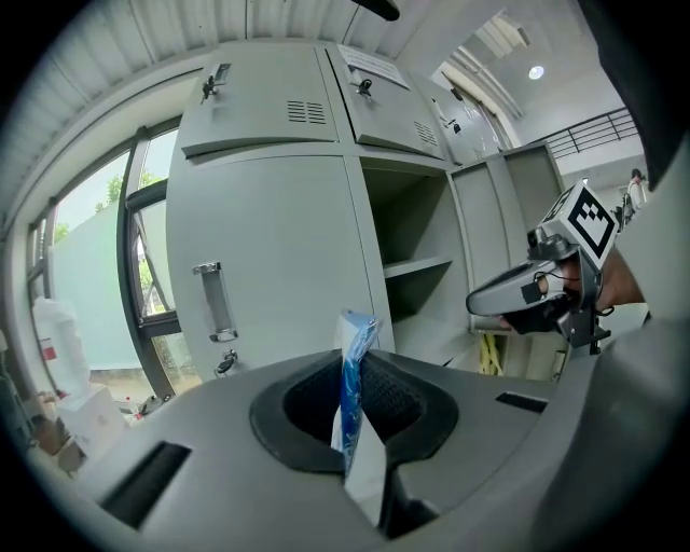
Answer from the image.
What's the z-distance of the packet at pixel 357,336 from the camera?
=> Approx. 91 mm
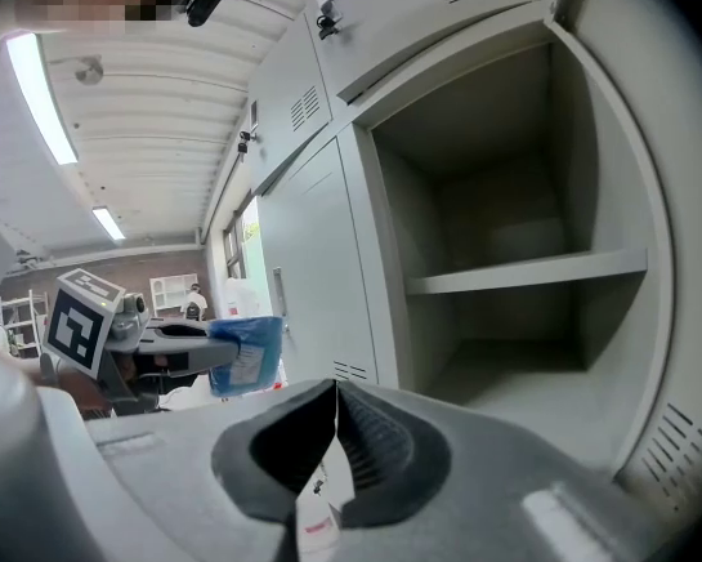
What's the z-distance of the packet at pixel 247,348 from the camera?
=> Approx. 196 mm
